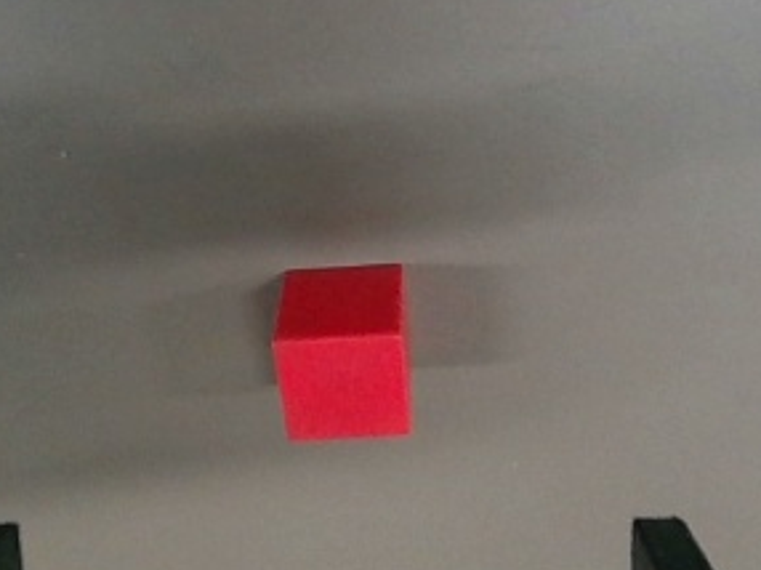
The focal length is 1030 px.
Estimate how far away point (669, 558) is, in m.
0.133
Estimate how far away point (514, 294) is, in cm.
30.8
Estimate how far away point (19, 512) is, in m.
0.348
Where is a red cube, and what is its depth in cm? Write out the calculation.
Pixel: (341, 336)
Opposite edges: (337, 269), (346, 437)
Size in the image = √((346 − 337)² + (437 − 269)²) = 168 px
Real size ≈ 4.7 cm
Depth = focal length × real size / size in the image = 1030 × 4.7 / 168 = 28.8 cm
